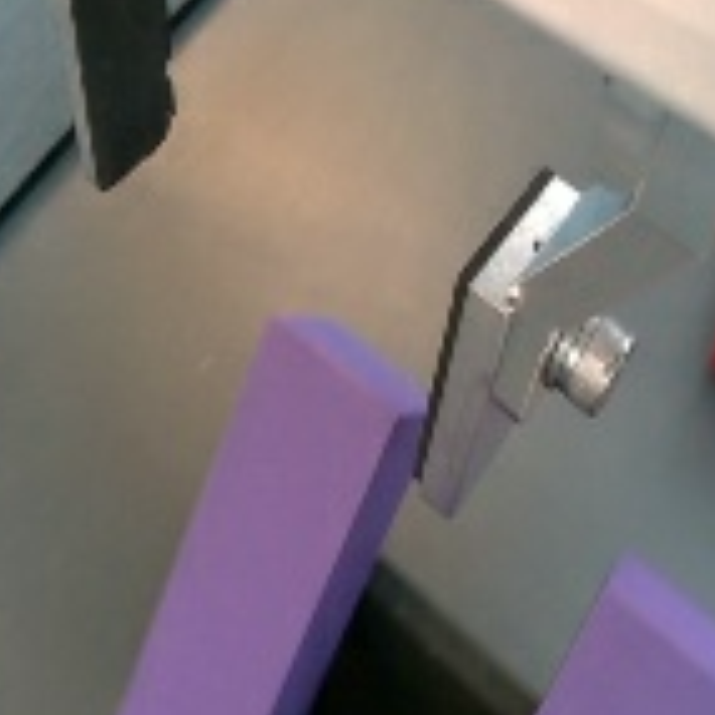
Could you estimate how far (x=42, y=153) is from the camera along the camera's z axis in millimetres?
292

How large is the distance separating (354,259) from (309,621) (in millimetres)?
147

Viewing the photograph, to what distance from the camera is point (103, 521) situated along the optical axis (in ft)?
0.773

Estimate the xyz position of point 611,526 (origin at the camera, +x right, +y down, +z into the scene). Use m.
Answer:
(0.073, 0.037, 0.240)

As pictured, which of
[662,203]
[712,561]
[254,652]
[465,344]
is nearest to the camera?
[662,203]

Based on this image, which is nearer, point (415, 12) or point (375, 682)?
point (375, 682)

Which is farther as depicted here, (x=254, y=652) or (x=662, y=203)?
(x=254, y=652)

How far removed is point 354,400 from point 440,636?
2.02 inches

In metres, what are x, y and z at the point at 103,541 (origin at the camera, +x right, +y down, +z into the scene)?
(-0.078, 0.043, 0.233)

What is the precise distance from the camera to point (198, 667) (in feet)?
0.519

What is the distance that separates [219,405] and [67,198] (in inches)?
3.74

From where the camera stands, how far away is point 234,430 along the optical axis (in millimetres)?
156

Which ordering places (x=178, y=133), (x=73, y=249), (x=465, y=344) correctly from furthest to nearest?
(x=178, y=133)
(x=73, y=249)
(x=465, y=344)

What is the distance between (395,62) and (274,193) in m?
0.068

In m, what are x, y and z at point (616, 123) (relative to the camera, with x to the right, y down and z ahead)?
(0.093, -0.063, 0.310)

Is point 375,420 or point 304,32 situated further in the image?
point 304,32

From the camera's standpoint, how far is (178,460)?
24.5cm

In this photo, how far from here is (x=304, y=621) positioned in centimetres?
15.0

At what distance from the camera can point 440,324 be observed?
270mm

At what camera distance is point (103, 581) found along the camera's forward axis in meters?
0.227

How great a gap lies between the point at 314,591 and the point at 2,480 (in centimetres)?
14.1

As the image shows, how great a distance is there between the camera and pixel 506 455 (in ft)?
0.818

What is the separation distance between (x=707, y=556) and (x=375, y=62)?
0.598ft
